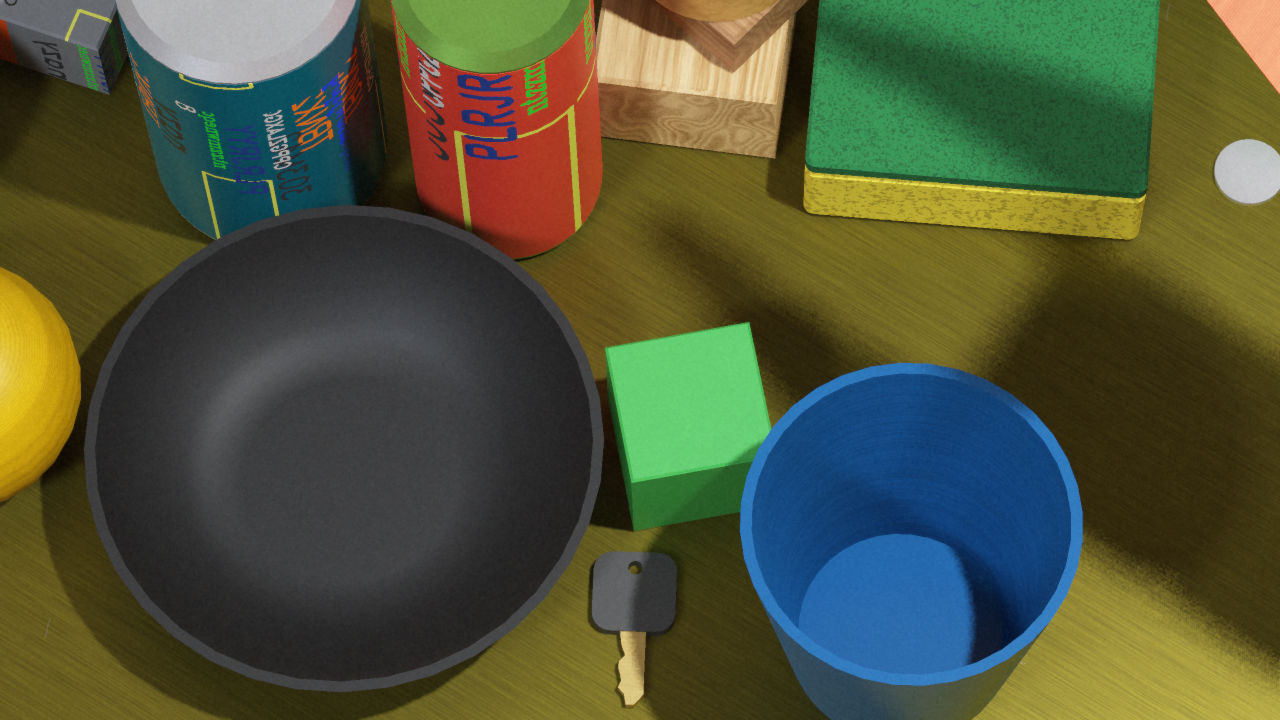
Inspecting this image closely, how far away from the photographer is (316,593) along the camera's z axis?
4.716 ft

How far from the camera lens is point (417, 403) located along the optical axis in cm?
145.8

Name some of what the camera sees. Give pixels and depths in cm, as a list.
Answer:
- can [503,116]: 138.2 cm
- key [634,609]: 143.5 cm

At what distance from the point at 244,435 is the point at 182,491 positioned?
0.081 ft

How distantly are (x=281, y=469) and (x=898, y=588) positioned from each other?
174 millimetres

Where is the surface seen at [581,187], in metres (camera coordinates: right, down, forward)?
(-0.016, -0.048, 1.452)

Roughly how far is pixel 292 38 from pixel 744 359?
0.510 ft

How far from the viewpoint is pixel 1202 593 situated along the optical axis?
1.438 meters

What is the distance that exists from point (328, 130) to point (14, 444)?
0.120 meters

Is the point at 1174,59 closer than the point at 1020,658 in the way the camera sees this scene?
No

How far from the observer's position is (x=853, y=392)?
1.368 meters

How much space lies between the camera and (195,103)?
1.386m

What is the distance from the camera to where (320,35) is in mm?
1371

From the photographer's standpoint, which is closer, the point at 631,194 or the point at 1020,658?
the point at 1020,658

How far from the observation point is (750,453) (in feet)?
4.633

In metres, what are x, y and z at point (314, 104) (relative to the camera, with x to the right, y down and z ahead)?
(-0.087, -0.068, 1.397)

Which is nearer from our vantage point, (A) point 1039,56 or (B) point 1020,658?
(B) point 1020,658

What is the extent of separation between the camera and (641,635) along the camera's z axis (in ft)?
4.700
